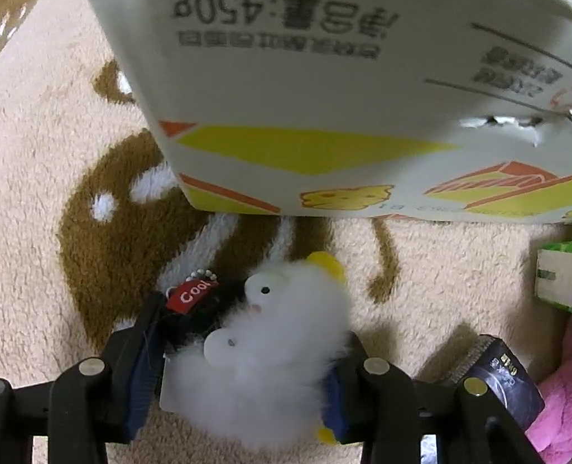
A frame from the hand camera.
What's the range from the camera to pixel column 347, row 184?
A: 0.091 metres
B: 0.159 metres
A
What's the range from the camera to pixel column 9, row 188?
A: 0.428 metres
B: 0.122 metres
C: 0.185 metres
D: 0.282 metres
B
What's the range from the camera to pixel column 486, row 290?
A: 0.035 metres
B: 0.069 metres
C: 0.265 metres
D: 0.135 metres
D
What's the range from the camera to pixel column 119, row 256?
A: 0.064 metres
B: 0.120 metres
B
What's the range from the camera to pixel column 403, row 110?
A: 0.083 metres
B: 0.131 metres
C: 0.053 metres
C
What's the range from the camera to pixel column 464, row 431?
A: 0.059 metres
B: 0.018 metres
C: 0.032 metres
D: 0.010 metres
A
